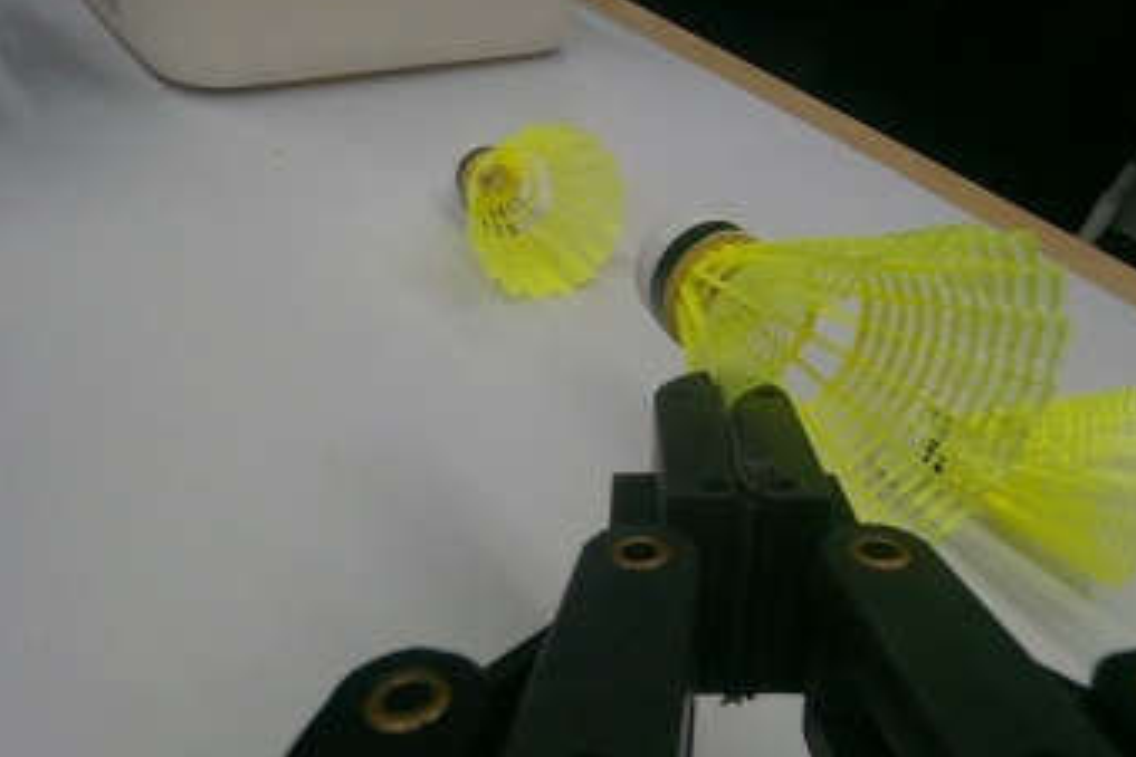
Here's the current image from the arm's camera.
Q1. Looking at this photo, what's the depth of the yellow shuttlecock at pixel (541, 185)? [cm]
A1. About 28.6 centimeters.

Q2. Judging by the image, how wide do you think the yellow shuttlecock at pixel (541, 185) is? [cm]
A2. Around 6.0 centimeters across.

